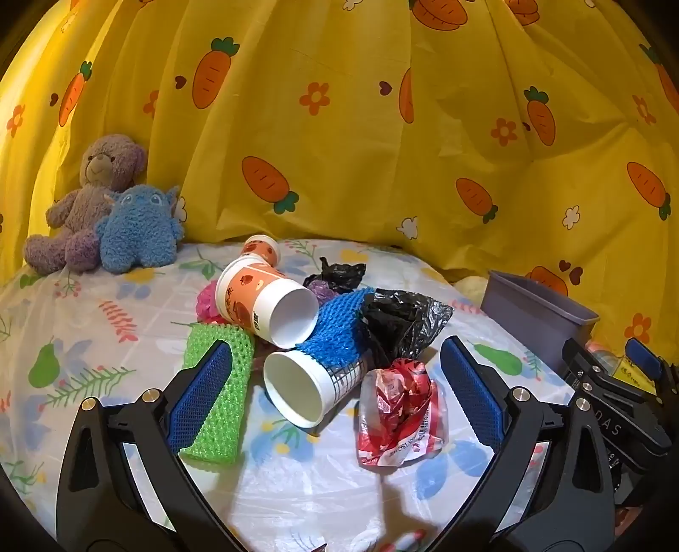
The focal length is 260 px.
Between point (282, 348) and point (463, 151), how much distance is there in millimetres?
675

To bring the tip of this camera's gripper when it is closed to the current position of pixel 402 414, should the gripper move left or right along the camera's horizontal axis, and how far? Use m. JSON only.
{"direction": "right", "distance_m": 0.048}

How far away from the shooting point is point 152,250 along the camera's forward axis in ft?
1.31

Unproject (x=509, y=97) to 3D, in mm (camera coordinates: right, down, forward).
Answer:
(458, -456, 450)

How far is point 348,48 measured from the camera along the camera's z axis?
0.40 meters

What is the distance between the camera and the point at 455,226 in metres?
0.67

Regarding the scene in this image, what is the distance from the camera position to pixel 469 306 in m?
0.45

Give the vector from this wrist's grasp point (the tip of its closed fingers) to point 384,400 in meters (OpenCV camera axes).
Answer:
(0.035, 0.057, 0.035)

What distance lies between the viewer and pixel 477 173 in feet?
2.00

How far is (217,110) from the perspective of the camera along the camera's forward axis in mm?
384

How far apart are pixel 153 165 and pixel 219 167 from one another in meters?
0.19

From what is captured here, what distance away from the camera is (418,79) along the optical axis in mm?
495

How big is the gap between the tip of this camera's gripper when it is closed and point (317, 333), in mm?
104

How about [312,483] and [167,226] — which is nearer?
[312,483]

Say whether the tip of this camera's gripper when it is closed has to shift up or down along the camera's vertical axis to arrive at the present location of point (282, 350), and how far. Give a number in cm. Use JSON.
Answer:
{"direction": "down", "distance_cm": 3.2}

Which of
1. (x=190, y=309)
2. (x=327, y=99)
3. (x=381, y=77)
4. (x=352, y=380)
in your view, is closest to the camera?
(x=352, y=380)

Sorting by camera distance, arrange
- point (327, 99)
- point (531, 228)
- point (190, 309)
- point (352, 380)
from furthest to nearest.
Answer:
1. point (531, 228)
2. point (327, 99)
3. point (190, 309)
4. point (352, 380)

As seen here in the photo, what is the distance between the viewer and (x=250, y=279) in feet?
0.70

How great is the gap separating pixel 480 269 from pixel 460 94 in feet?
1.71

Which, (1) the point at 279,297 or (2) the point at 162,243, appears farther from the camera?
(2) the point at 162,243

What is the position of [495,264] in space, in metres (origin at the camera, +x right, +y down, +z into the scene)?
(0.501, -0.019, 0.706)

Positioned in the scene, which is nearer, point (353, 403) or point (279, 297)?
point (279, 297)

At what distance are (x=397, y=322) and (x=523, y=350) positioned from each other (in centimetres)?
28.8

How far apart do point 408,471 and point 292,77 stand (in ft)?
2.30

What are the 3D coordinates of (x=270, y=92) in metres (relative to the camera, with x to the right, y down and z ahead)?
(-0.148, -0.402, 0.471)

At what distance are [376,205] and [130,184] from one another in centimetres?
61.6

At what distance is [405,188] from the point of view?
1.750 ft
